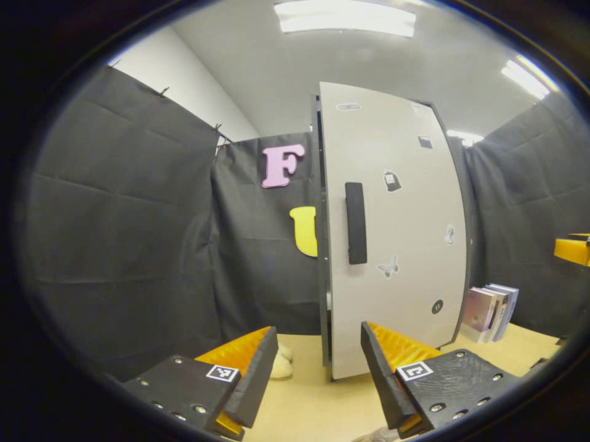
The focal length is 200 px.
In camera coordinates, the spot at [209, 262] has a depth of forty-four inches.
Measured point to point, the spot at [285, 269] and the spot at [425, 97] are one hundred one inches apart.
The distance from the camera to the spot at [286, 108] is ninety-five inches.
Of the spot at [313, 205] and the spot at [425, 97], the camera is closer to the spot at [313, 205].
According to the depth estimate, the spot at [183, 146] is thirty-nine inches from the camera.
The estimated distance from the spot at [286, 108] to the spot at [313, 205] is eighty-four inches.
